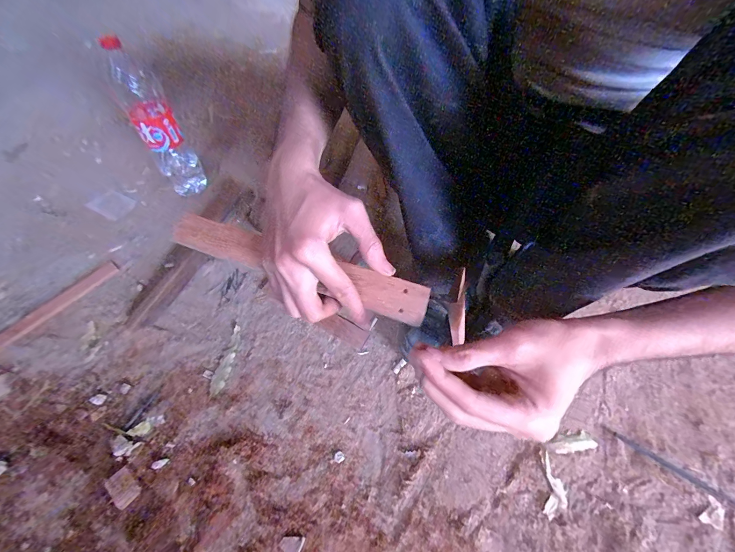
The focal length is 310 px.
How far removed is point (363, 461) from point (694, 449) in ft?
1.479

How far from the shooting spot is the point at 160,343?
57.2cm

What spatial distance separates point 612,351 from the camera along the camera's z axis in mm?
225

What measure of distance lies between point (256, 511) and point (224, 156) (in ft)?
2.728

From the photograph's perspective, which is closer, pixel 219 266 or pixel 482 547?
pixel 482 547

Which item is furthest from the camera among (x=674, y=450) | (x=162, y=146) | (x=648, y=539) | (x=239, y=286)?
(x=162, y=146)

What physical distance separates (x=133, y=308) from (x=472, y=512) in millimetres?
667

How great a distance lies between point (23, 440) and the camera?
493mm

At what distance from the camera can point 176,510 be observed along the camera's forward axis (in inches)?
16.85

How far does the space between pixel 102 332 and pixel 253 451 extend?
38.2 centimetres

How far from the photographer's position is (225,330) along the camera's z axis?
57.9 cm

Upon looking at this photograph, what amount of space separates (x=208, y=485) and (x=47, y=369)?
1.272 feet

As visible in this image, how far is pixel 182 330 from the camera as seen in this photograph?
1.926 feet

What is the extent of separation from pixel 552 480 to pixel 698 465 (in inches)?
7.70

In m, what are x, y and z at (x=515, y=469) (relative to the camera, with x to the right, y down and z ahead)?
(0.200, 0.261, 0.424)

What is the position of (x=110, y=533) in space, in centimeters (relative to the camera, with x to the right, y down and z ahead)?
(-34.0, 34.0, 41.5)

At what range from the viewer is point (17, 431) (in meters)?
0.504

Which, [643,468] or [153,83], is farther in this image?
[153,83]

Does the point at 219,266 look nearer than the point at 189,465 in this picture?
No

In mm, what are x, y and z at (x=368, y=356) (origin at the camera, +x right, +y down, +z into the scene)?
(2, 134, 524)

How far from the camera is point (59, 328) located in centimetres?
60.6

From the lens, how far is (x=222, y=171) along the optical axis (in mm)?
873

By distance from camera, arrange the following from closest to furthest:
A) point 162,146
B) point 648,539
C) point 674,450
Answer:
1. point 648,539
2. point 674,450
3. point 162,146
